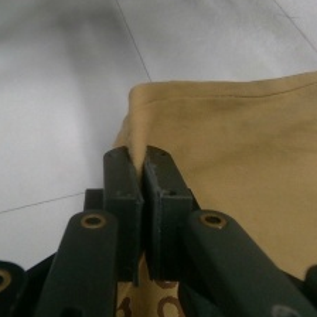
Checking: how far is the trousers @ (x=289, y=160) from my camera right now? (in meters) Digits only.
0.13

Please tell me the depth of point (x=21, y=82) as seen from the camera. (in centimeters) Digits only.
16

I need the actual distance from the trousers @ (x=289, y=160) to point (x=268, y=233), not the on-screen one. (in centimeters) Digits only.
4

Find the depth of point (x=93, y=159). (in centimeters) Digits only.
14

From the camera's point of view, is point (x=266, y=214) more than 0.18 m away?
No.

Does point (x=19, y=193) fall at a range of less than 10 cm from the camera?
No.

